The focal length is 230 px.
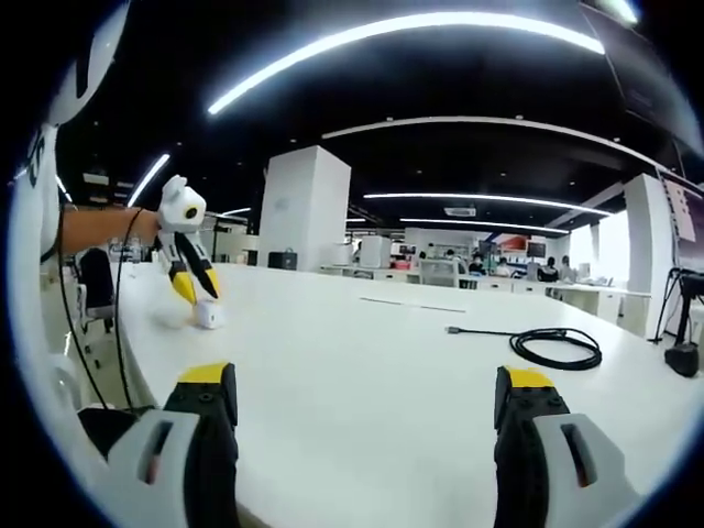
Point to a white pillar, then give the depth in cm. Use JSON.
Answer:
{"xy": [303, 208], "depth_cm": 324.3}

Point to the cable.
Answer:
[556,348]

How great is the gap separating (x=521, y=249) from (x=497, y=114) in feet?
13.46

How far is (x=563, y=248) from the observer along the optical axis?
4632 mm

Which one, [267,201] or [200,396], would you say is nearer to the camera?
[200,396]

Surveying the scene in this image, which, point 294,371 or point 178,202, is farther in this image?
point 178,202

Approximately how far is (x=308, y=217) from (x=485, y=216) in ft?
14.30

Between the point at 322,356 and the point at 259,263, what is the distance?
375.5 centimetres

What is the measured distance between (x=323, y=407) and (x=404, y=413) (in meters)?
0.06

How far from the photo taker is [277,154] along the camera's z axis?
11.652 ft

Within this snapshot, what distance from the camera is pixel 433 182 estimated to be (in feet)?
14.58

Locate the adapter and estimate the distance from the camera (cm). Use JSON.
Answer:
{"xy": [207, 317], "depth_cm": 27.0}

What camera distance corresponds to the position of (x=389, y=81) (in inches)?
74.80

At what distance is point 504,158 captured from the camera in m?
3.01

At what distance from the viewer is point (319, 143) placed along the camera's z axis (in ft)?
10.84

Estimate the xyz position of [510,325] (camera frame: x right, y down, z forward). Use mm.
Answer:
(308, 121, 413)

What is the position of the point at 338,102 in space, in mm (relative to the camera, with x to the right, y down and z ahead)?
(-336, -2027, 2311)

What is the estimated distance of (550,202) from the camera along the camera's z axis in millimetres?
3860

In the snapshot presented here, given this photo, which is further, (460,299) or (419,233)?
(419,233)

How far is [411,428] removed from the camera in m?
0.13
